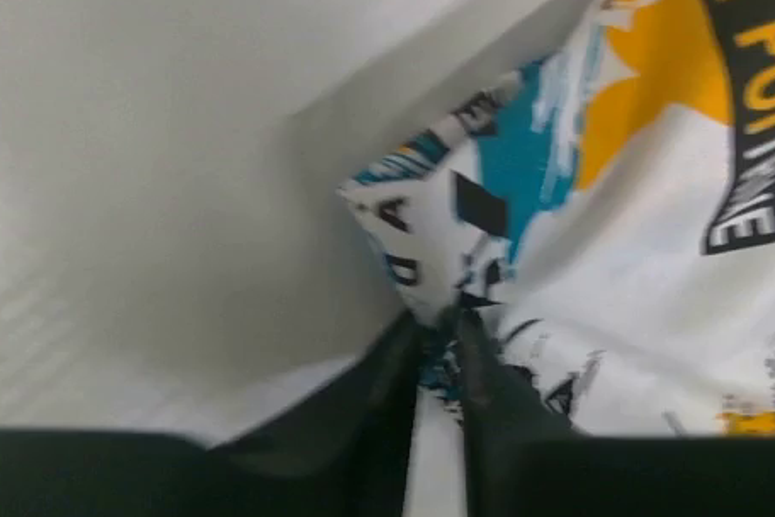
1. Is the shorts at (719, 169) left or right of the gripper, and by how much? Give it in inches. Digits only. Positive means right.
2.1
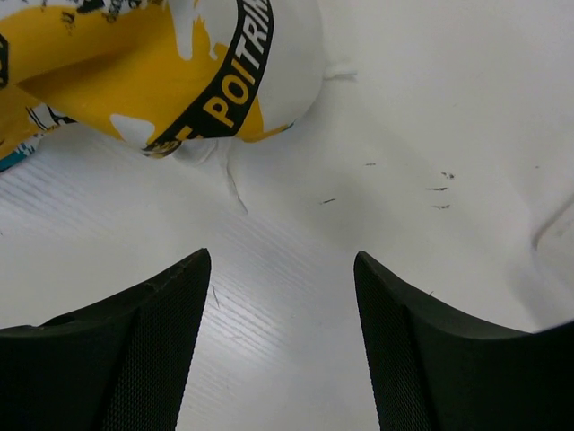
2. Is the shorts at (179, 63) left or right of the gripper, and by how much? Give it in inches. Digits only. Positive means right.
-1.1
